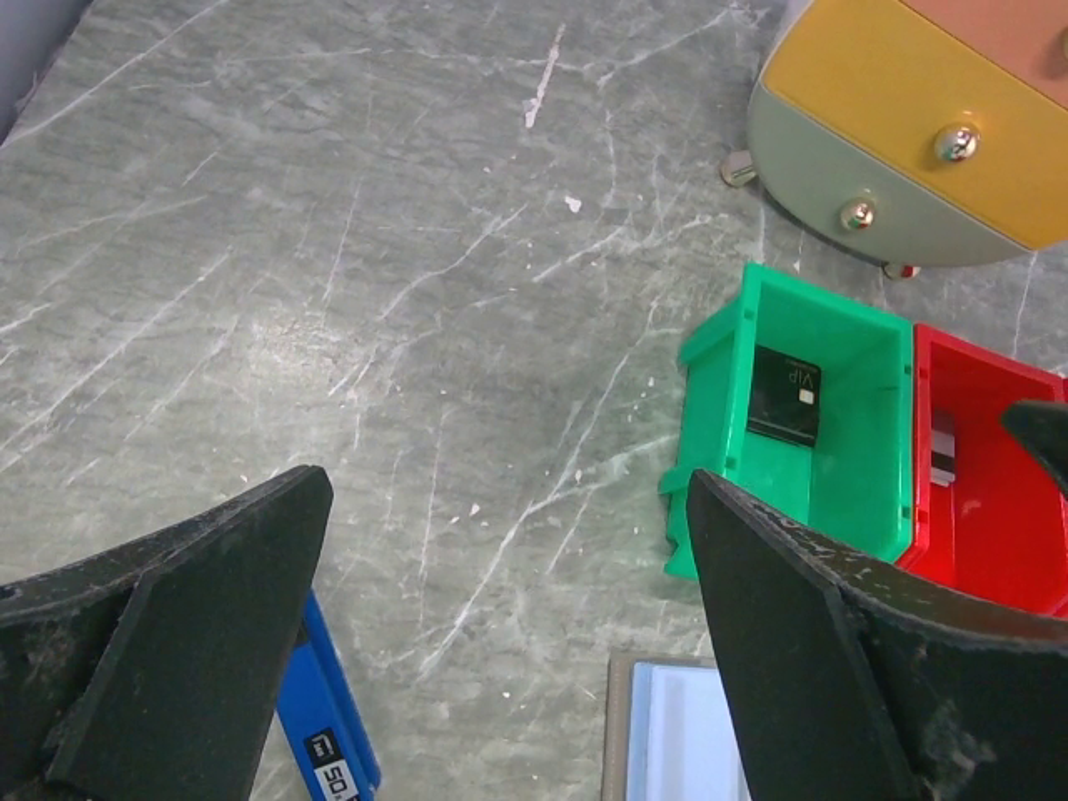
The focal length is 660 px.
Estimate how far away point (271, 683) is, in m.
0.122
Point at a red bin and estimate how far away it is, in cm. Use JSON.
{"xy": [988, 524], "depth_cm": 44.3}
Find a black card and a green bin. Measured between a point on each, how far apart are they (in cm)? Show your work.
Black card: at (785, 396), depth ~ 44.9 cm
Green bin: at (846, 488), depth ~ 40.8 cm
Offset in the image plane ~ 6.3 cm
Depth offset = 44.9 - 40.8 = 4.1 cm
Total distance = sqrt(offset in the image plane**2 + depth offset**2) = sqrt(6.3**2 + 4.1**2) = 7.5 cm
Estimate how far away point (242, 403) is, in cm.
36.0
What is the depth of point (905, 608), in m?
0.074
